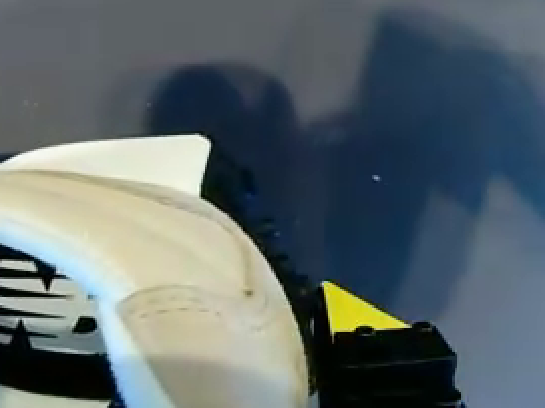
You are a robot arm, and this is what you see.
Quick one: depth of the spot at pixel (375, 149)?
Answer:
215 mm
in the picture how much farther away the spot at pixel (358, 254) is than the spot at pixel (188, 97)
Answer:
32 mm
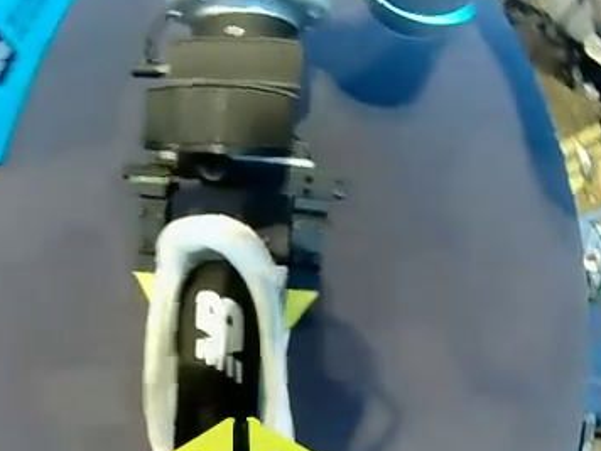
Quick one: depth of the insole located at (218, 360)?
Answer:
210 mm
in the picture how much farther away the spot at pixel (316, 102) is than the spot at pixel (108, 352)
Answer:
86 mm
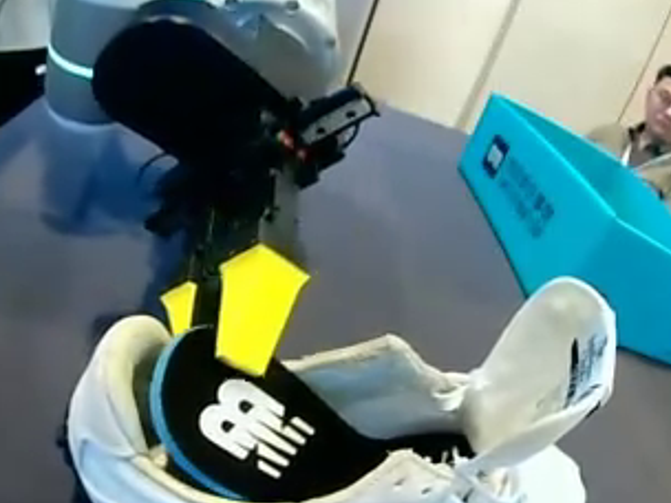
Quick one: depth of the shoe located at (513, 380)?
Answer:
182 mm
in the picture how much farther away the spot at pixel (420, 135) is than the spot at pixel (80, 466)
Answer:
674 mm
